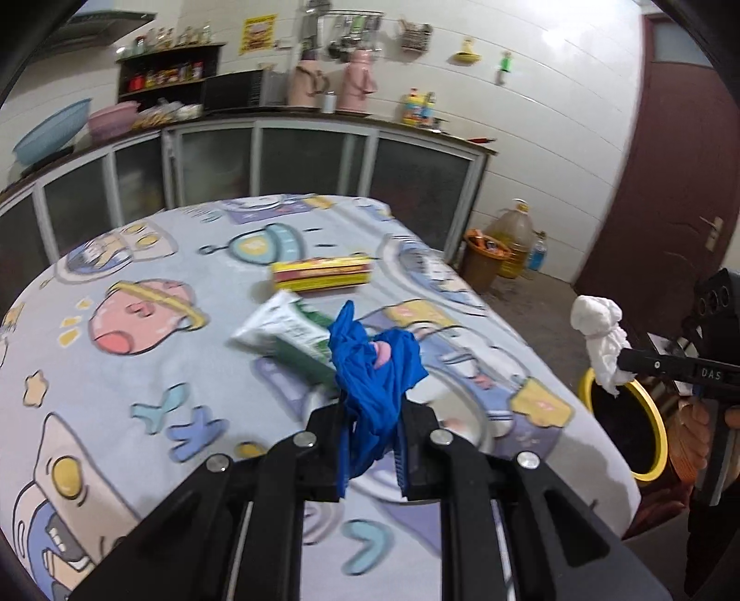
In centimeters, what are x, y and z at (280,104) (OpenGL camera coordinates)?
(-54.1, 126.8, -130.9)

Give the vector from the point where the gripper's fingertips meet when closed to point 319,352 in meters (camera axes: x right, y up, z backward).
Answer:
(-0.045, 0.001, -0.117)

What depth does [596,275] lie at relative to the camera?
5.137 ft

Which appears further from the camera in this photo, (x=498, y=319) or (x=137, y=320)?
(x=498, y=319)

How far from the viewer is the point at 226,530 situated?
1.77 inches

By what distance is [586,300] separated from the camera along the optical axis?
18.1 cm

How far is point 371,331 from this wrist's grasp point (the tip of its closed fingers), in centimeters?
19.4

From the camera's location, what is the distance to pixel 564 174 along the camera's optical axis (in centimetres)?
140.8

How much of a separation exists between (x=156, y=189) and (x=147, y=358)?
67.20 inches

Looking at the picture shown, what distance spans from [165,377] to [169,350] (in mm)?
34

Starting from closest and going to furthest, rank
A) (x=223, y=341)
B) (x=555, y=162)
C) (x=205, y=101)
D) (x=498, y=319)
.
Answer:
(x=223, y=341), (x=498, y=319), (x=205, y=101), (x=555, y=162)

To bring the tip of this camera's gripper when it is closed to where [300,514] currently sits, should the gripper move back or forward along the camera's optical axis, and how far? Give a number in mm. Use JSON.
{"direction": "back", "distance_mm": 79}

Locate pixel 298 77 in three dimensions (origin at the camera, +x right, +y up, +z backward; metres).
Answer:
(-0.407, 1.338, -1.151)

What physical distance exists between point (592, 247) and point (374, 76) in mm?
1941

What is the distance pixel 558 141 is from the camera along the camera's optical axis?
128.8 cm

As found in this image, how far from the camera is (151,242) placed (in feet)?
1.264

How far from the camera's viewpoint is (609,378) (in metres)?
0.159

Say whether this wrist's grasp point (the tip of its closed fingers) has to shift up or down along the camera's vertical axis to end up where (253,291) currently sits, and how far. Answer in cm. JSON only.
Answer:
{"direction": "up", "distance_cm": 6.4}

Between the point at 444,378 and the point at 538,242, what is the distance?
5.895 feet

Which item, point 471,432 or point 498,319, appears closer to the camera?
point 471,432

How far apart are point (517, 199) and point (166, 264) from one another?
1.931 m

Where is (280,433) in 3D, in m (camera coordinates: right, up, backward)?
(-0.073, -0.097, -0.210)

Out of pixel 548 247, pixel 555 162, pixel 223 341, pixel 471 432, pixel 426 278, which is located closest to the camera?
pixel 471 432

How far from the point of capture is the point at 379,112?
1416 mm

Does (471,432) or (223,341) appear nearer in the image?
(471,432)

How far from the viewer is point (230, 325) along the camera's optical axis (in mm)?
288

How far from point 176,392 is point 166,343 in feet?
0.219
